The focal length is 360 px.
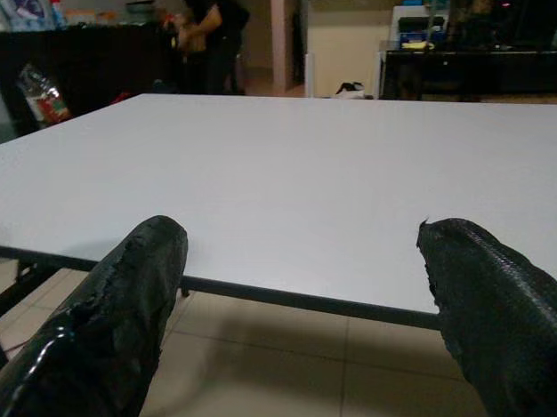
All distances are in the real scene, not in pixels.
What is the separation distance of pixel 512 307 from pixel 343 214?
0.299 m

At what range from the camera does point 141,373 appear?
7.2 cm

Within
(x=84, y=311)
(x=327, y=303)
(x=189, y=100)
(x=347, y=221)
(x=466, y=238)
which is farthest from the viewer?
(x=189, y=100)

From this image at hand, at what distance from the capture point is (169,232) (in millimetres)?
94

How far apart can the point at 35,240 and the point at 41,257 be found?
0.037m

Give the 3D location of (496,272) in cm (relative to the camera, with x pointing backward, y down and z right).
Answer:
(-7.1, 1.3, 4.3)

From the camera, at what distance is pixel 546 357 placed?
0.059 meters

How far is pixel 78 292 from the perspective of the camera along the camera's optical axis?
6.4 cm

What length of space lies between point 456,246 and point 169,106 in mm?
838

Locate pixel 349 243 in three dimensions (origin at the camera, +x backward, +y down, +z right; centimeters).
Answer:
(-32.2, 3.1, 6.3)

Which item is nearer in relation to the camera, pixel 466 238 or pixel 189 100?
pixel 466 238

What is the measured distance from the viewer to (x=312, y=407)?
0.827 meters

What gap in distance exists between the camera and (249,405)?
2.735 feet

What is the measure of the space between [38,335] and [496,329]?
0.262 feet

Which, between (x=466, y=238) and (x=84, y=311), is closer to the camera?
(x=84, y=311)

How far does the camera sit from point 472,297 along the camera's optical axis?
0.251ft

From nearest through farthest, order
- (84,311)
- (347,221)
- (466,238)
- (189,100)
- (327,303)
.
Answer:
(84,311), (466,238), (327,303), (347,221), (189,100)

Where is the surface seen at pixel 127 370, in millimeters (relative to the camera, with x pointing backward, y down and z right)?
(-67, 30, -28)

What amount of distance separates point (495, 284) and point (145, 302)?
0.227 feet

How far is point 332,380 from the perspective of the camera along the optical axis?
888 millimetres

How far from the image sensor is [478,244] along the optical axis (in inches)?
3.10

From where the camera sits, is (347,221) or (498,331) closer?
(498,331)

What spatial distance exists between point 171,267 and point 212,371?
93.2 cm
